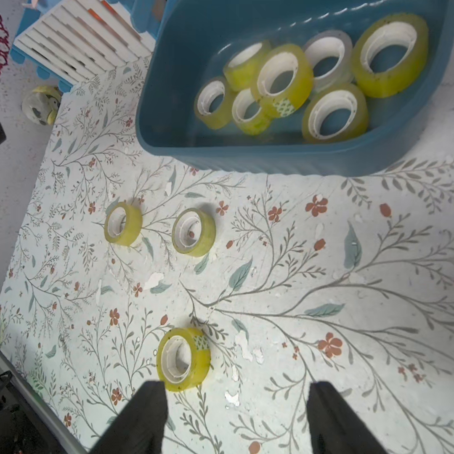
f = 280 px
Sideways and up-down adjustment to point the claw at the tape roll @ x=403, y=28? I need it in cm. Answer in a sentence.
The offset is 11.5 cm to the right and 12.2 cm up.

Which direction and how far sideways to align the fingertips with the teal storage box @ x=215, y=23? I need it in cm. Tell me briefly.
Something like 2.4 cm to the left.

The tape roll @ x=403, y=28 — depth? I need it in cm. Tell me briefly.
19.6 cm from the camera.

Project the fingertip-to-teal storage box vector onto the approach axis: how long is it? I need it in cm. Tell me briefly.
The teal storage box: 30.0 cm.

